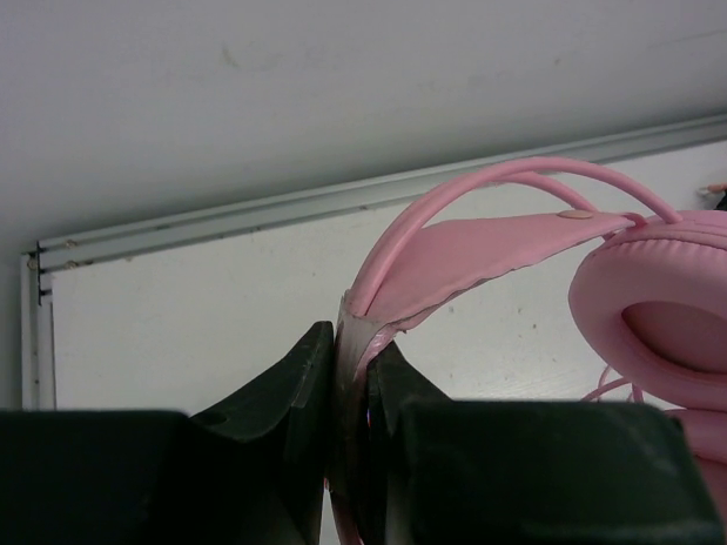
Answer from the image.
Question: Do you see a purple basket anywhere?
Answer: no

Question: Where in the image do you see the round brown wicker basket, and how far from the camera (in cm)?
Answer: no round brown wicker basket visible

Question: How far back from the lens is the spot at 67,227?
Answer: ~61.1 cm

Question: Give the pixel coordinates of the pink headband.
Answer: 482,247

